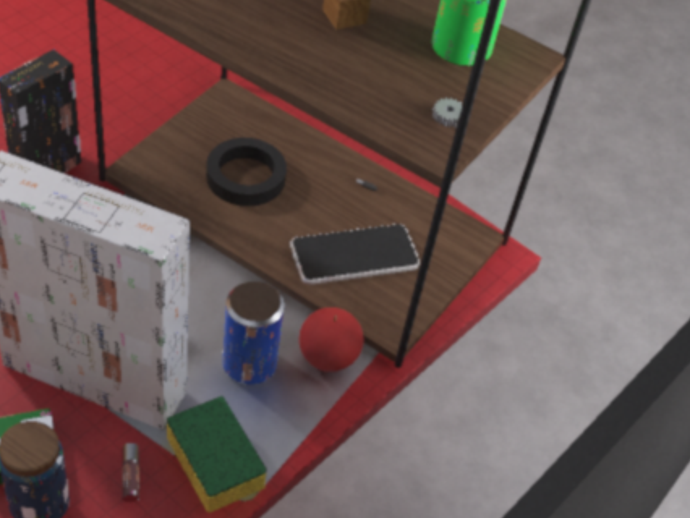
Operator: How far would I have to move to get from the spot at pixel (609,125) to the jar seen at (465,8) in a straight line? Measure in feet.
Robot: 5.2 feet
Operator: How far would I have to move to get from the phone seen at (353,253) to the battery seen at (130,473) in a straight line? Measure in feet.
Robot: 1.4 feet
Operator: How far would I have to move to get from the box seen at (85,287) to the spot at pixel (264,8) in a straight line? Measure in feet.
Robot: 1.3 feet
